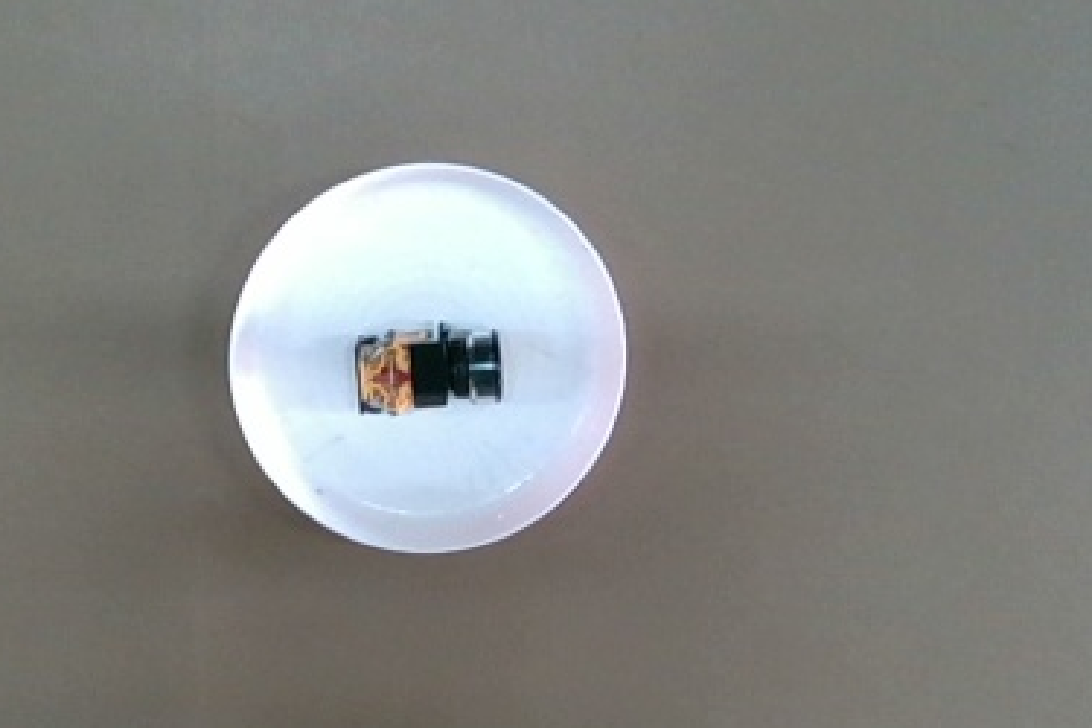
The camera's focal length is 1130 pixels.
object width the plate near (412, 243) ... 0.186 m.
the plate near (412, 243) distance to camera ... 0.528 m.
